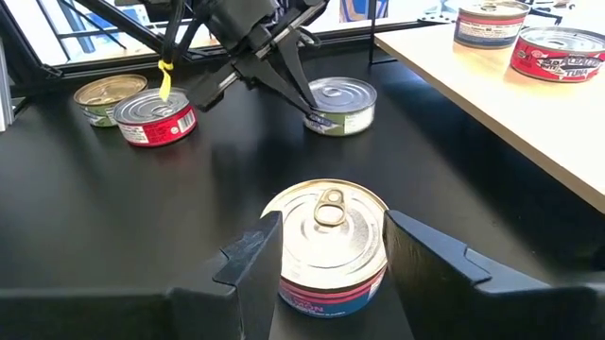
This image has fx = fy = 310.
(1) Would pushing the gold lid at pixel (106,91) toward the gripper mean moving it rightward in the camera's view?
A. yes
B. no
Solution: A
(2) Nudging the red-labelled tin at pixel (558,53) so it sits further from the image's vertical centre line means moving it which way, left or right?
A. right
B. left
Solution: A
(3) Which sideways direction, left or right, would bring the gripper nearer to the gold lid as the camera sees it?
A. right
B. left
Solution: B
